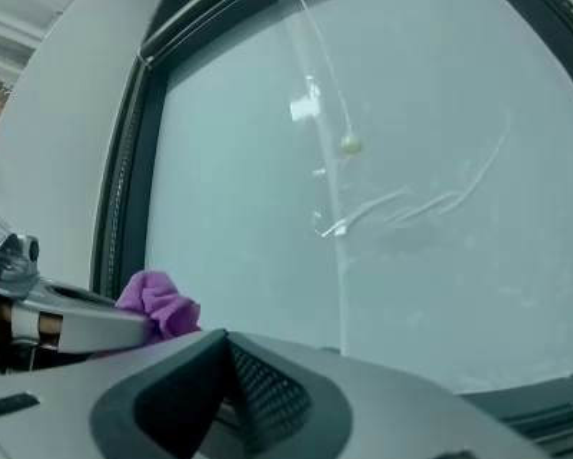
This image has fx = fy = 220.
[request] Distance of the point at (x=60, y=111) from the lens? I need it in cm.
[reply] 28.5
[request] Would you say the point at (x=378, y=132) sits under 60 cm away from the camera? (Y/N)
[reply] Y.
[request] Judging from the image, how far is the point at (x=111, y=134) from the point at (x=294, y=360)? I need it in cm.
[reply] 62.4
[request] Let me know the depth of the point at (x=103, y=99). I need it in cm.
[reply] 38.1
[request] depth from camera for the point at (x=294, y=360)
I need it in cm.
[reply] 7.7
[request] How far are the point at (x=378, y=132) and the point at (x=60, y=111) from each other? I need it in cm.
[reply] 64.3
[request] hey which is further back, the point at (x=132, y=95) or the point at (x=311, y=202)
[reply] point at (x=132, y=95)
